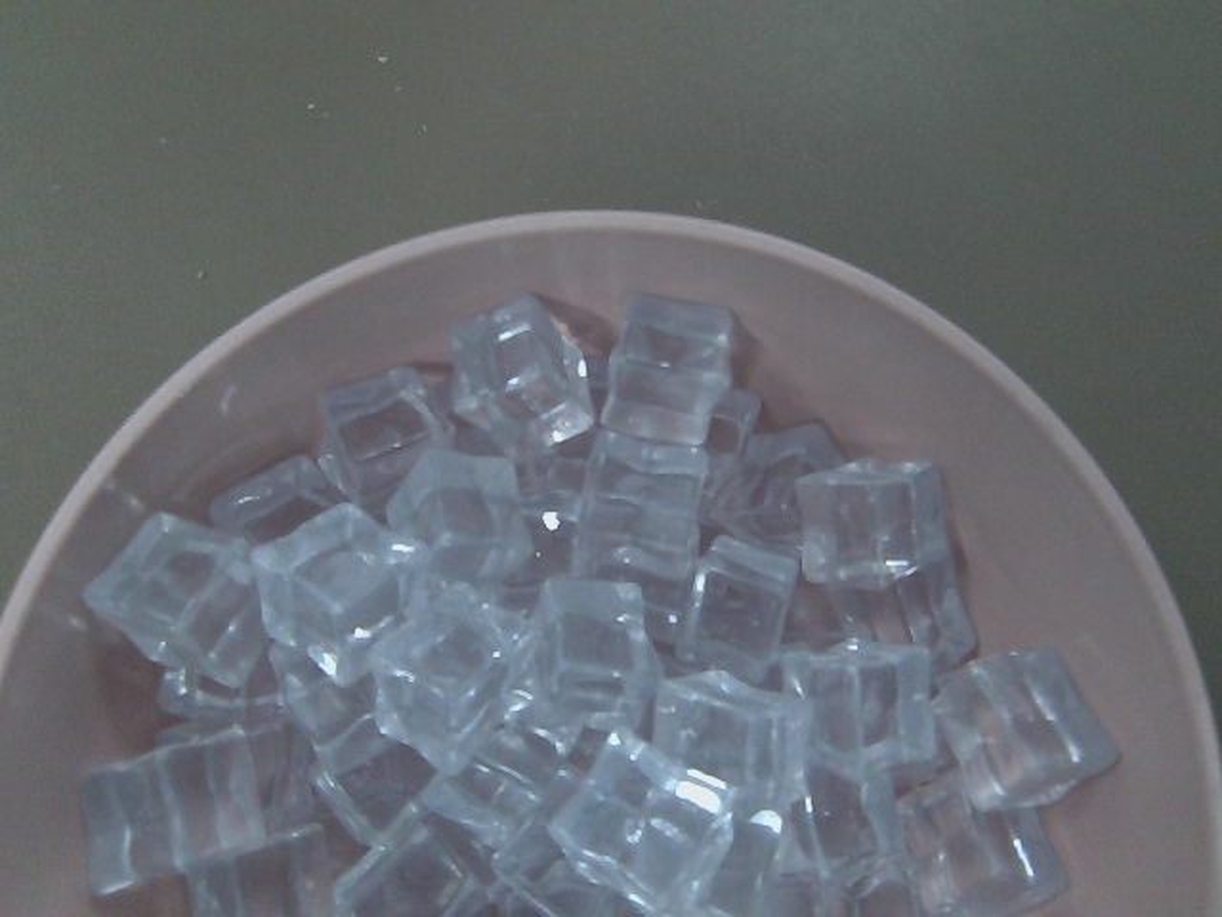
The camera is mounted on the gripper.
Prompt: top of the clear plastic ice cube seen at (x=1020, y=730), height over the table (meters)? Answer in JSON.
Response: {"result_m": 0.073}

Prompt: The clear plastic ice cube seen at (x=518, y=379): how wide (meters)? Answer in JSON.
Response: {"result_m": 0.028}

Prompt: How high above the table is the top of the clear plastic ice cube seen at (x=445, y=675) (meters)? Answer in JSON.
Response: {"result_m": 0.072}

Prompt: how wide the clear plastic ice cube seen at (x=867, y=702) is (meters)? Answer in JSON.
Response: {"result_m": 0.025}

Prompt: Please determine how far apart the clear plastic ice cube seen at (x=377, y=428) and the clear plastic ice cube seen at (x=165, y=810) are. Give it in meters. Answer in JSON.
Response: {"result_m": 0.082}

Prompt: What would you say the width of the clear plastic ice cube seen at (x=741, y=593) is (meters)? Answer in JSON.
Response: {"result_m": 0.021}

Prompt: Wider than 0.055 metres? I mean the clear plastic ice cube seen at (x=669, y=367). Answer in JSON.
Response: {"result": false}

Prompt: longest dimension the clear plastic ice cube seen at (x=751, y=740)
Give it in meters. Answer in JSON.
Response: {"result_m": 0.032}

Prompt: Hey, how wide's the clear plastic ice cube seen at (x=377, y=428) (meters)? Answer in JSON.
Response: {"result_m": 0.027}

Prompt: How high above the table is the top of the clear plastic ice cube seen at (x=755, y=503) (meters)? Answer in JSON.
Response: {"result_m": 0.056}

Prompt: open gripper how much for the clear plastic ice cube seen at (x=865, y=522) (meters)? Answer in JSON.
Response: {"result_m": 0.030}

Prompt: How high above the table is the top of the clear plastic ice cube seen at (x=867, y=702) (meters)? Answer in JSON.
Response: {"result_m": 0.061}

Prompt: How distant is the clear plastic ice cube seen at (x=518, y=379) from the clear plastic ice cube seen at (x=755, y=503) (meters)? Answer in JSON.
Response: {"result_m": 0.060}

